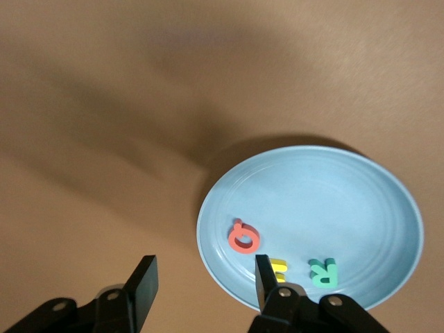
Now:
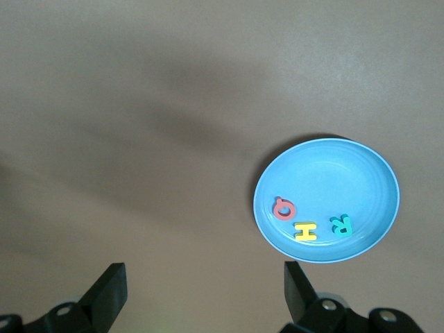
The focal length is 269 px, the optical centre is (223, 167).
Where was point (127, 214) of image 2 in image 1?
[30, 207]
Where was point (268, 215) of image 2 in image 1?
[220, 242]
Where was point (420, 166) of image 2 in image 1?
out of view
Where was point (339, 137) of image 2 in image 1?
[344, 146]
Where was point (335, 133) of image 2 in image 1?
[338, 139]
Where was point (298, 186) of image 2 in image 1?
[269, 209]
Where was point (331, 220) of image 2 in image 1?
[310, 263]
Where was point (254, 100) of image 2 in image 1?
[216, 66]
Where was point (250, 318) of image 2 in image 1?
out of view
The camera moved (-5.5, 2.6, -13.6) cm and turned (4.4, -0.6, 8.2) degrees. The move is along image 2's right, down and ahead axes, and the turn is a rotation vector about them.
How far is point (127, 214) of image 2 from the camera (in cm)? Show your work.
In image 1: (30, 207)
Lens distortion: small
With the camera's turn undone = (30, 207) rotated by (-4.4, 0.6, -8.2) degrees = (40, 255)
Disparity in x = 40 − 127 = -87 px
Pixels from centre = 40 − 223 = -183 px
Depth = (focal length × move right − pixels from centre × move ahead) ÷ disparity = (269 × (-5.5) − (-183) × (-13.6)) ÷ (-87) = (-1479.5 − 2488.8) ÷ (-87) = -3968.3 ÷ (-87) = 45.6 cm
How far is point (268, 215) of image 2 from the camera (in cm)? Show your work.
In image 1: (220, 242)
Lens distortion: small
With the camera's turn undone = (220, 242) rotated by (-4.4, 0.6, -8.2) degrees = (235, 264)
Disparity in y = 264 − 215 = 49 px
Pixels from centre = 264 − 167 = 97 px
Depth = (focal length × move down − pixels from centre × move ahead) ÷ disparity = (269 × 2.6 − 97 × (-13.6)) ÷ 49 = (699.4 − (-1319.2)) ÷ 49 = 2018.6 ÷ 49 = 41.2 cm
